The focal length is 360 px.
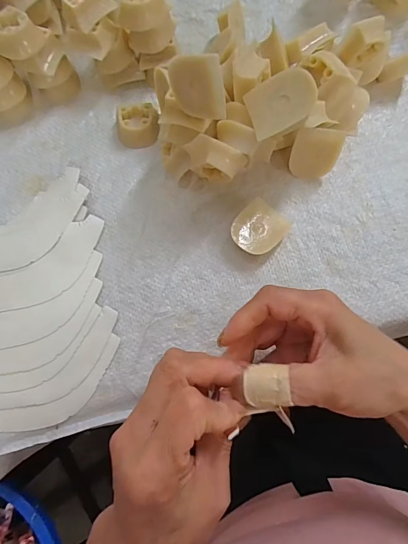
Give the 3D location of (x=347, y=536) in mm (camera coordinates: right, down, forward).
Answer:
(96, 177, 241)

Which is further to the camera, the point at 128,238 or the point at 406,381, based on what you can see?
the point at 128,238

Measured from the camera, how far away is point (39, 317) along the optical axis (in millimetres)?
289

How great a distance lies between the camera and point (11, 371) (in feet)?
0.914

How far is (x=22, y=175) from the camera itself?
32.6 centimetres

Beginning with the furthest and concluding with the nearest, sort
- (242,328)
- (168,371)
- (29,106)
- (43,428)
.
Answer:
(29,106), (43,428), (242,328), (168,371)

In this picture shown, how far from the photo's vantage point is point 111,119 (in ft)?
1.117

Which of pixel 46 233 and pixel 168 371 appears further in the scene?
pixel 46 233

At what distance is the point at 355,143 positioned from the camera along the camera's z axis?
0.330 meters

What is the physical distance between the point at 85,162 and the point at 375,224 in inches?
10.42

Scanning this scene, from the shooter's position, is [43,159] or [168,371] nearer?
[168,371]

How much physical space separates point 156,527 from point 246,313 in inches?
4.52

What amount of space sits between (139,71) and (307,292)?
0.269 metres

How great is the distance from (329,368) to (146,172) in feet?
0.747

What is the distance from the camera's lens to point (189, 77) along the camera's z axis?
23.8 centimetres

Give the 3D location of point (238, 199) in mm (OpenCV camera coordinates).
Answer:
(30, -64, 319)

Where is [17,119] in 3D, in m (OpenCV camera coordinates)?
(-0.174, -0.143, 0.337)

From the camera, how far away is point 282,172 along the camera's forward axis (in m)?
0.321

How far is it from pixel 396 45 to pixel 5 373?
1.531 feet

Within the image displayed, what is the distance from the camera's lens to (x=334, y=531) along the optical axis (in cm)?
24.6

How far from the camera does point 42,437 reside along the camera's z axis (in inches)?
10.81

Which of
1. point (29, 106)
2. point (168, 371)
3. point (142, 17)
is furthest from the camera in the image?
point (29, 106)
